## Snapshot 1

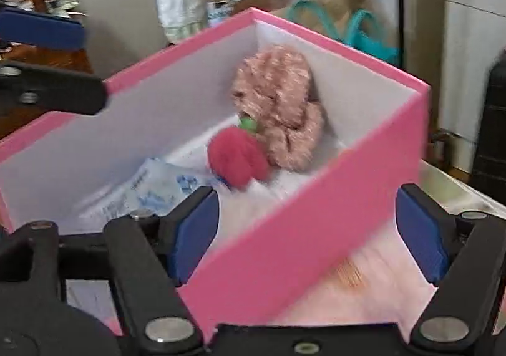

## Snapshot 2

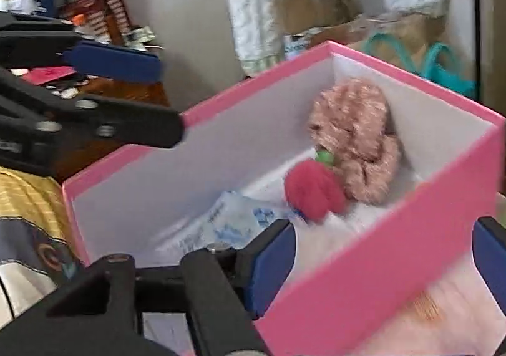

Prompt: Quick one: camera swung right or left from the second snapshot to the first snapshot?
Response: Right.

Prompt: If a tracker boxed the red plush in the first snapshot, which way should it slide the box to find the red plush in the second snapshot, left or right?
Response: Right.

